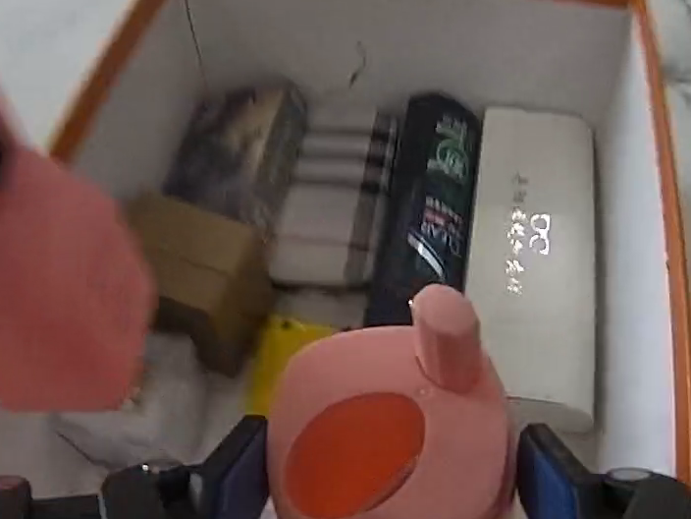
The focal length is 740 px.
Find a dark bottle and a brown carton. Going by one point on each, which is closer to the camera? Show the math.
Dark bottle: at (436, 201), depth ≈ 32.6 cm
Brown carton: at (205, 270), depth ≈ 27.6 cm
Comparison: 27.6 < 32.6
Answer: brown carton
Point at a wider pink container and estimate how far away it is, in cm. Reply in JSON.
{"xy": [397, 487], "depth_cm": 11.9}
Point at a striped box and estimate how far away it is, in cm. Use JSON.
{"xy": [328, 201], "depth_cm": 34.1}
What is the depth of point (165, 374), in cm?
26.6
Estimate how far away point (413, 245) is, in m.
0.313
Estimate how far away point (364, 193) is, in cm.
34.5
